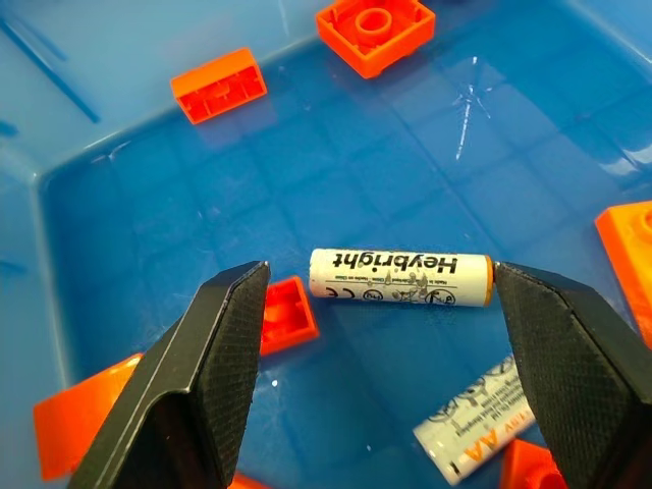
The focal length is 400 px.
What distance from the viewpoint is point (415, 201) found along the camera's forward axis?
0.14 metres

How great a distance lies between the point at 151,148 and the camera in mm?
165

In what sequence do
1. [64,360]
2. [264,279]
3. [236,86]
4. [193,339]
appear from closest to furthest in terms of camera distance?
[193,339], [264,279], [64,360], [236,86]

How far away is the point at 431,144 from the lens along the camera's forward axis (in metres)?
0.15

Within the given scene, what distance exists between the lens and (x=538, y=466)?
9.9 cm

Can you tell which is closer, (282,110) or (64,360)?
(64,360)

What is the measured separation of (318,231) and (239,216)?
30 millimetres

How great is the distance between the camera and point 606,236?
0.397 ft

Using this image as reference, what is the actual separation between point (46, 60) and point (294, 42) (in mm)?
94

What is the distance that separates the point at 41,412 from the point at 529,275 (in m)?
0.13

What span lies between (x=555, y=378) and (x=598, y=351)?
12 millimetres

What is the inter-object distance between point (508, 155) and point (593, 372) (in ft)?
0.32

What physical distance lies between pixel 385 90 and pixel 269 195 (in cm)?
6.4

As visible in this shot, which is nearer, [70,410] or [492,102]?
[70,410]

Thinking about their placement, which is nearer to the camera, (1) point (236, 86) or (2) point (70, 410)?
(2) point (70, 410)

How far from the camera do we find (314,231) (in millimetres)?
141

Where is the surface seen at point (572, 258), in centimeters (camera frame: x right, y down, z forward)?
(7.9, 0.4, 12.4)

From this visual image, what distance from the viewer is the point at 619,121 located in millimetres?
142

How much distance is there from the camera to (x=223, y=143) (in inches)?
6.35

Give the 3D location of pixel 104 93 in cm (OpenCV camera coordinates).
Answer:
(-8.4, -5.9, 15.5)

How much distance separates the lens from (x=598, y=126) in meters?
0.14

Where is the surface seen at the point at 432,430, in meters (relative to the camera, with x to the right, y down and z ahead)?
(0.031, 0.051, 0.109)

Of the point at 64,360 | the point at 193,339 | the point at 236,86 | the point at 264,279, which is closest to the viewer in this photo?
the point at 193,339
